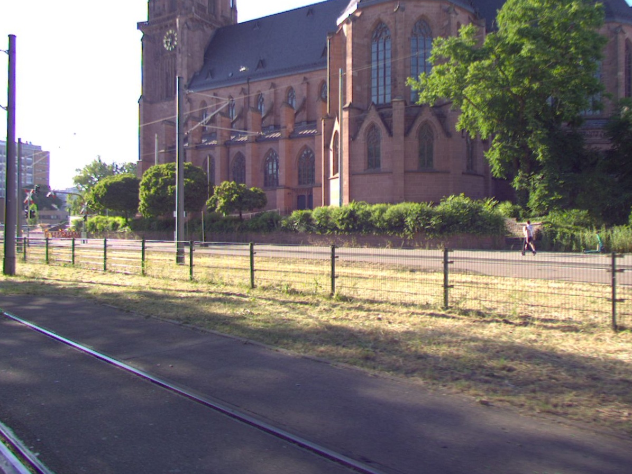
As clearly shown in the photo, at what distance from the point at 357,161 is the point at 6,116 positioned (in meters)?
31.5

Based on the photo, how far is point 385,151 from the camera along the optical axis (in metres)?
43.9

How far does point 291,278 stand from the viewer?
33.7ft

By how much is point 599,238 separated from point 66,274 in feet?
86.4

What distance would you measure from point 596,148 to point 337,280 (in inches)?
1264

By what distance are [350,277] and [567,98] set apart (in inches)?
1046

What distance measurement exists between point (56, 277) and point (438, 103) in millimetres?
39056

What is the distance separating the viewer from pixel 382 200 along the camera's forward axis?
122 ft

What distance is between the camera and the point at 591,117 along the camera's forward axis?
48.7 m

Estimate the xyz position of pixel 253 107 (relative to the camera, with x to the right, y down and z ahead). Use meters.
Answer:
(-7.60, -15.42, 64.30)

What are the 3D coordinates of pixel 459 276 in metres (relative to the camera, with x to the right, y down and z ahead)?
(2.88, 0.78, 10.54)

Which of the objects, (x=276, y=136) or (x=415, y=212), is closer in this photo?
(x=415, y=212)

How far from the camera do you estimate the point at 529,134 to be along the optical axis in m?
32.5

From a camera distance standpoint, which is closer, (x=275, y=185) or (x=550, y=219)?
(x=550, y=219)

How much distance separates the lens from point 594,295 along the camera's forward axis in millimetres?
7972

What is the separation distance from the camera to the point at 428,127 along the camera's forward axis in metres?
43.7

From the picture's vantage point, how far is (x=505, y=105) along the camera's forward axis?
115ft

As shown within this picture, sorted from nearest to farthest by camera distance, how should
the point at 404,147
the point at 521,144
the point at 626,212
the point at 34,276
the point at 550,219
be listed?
the point at 34,276, the point at 550,219, the point at 626,212, the point at 521,144, the point at 404,147

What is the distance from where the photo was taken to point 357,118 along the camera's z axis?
4584cm

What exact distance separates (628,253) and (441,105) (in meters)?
24.8

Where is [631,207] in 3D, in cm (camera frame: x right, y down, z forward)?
(1765, -161, 2901)

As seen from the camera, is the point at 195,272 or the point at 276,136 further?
the point at 276,136

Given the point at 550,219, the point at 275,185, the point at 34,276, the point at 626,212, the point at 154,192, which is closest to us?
the point at 34,276
